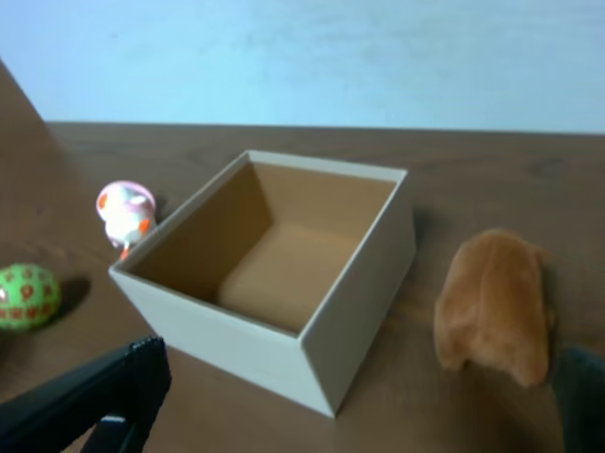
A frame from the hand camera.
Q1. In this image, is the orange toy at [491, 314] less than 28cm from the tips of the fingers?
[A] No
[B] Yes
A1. B

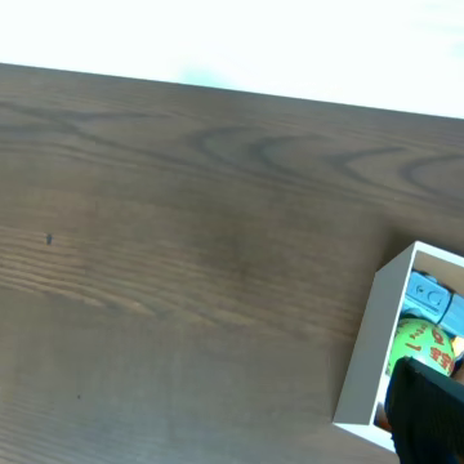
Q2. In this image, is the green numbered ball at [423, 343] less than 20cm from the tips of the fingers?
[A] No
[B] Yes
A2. A

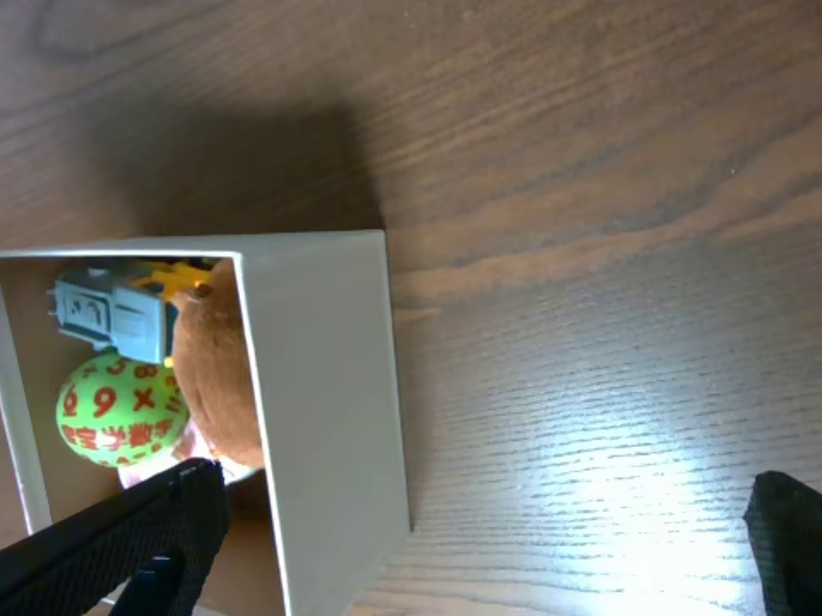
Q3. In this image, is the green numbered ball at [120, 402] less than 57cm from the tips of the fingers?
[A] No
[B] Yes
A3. B

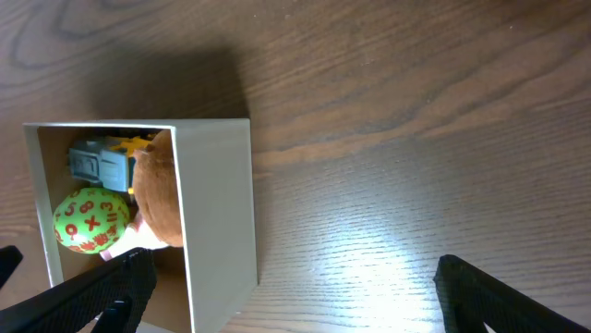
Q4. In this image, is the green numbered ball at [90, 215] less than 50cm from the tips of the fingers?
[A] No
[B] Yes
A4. B

